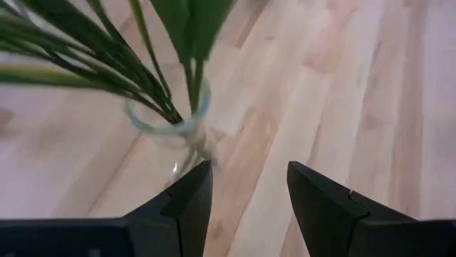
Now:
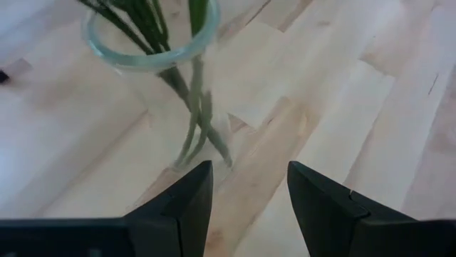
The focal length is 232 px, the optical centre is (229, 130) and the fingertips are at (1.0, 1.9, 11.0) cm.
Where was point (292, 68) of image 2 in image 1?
[252, 81]
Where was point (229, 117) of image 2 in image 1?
[211, 131]
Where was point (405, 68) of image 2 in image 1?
[337, 68]
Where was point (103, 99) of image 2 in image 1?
[96, 133]
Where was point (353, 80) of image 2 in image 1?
[300, 84]
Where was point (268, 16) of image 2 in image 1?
[226, 38]
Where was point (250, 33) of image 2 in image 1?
[213, 55]
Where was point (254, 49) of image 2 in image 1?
[219, 69]
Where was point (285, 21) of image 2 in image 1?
[239, 39]
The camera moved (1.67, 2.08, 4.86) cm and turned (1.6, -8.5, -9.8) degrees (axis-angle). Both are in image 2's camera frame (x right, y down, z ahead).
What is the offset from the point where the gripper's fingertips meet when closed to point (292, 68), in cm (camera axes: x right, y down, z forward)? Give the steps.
Match in image 1: (252, 81)
Lens distortion: small
Corrected for the turn = (252, 81) rotated by (-1.6, 8.5, 9.8) degrees = (295, 94)
Parallax in y = 94 - 68 = 26 px
Pixels from centre = 94 - 130 = -36 px
Depth = (focal length * move down - pixels from centre * move ahead) / parallax = (232 * 2.08 - (-36) * 4.86) / 26 = (482.56 - (-174.96)) / 26 = 657.52 / 26 = 25.3 cm
Right of the camera = (x - centre x) * depth / focal length = (292 - 229) * 25.3 / 232 = 6.9 cm
Down from the camera = (y - centre y) * depth / focal length = (68 - 130) * 25.3 / 232 = -6.8 cm
Offset = (right, down, depth) - fingertips = (6.9, -6.8, 25.3) - (1.0, 1.9, 11.0) = (5.9, -8.7, 14.3) cm
If I closed now, would that point be between the fingertips? no
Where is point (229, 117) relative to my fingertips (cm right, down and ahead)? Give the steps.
Match in image 1: (211, 131)
Lens distortion: small
Corrected for the turn = (211, 131) rotated by (-1.6, 8.5, 9.8) degrees = (245, 137)
Parallax in y = 137 - 117 = 20 px
Pixels from centre = 137 - 130 = 7 px
Depth = (focal length * move down - pixels from centre * move ahead) / parallax = (232 * 2.08 - 7 * 4.86) / 20 = (482.56 - 34.02) / 20 = 448.54 / 20 = 22.4 cm
Right of the camera = (x - centre x) * depth / focal length = (229 - 229) * 22.4 / 232 = 0.0 cm
Down from the camera = (y - centre y) * depth / focal length = (117 - 130) * 22.4 / 232 = -1.3 cm
Offset = (right, down, depth) - fingertips = (0.0, -1.3, 22.4) - (1.0, 1.9, 11.0) = (-1.0, -3.2, 11.4) cm
If I closed now, would that point be between the fingertips? no
